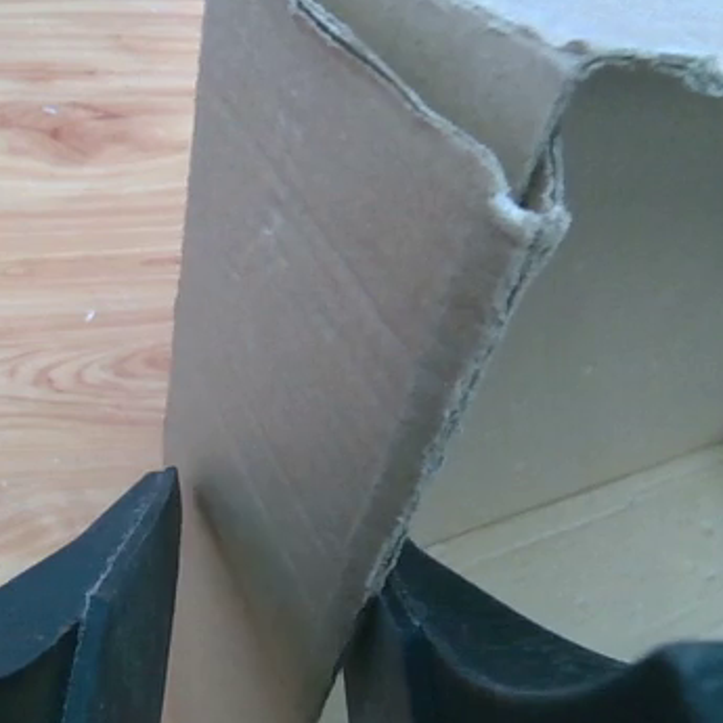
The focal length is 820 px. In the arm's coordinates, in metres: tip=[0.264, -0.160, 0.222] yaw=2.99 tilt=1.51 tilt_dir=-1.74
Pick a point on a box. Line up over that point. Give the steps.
Box: at (348, 265)
Spot straight below the gripper: (251, 499)
Error right in the picture ≈ -0.003 m
Error up in the picture ≈ -0.010 m (measured in the arm's xy plane; from this camera angle, the point appears above the landing spot)
Picture right, in the arm's axes = (cos(yaw), sin(yaw)) = (cos(2.99), sin(2.99)) = (-0.989, 0.151)
Picture up, in the arm's axes = (-sin(yaw), cos(yaw)) = (-0.151, -0.989)
Move = error right × picture right + error up × picture up = -0.003 × (-0.989, 0.151) + (-0.010) × (-0.151, -0.989) = (0.004, 0.009) m
Target = tip + move = (0.264, -0.160) + (0.004, 0.009) = (0.268, -0.151) m
Distance to move = √(0.004² + 0.009²) = 0.010 m
Lined up already (within 0.02 m)? 0.010 < 0.02, so yes
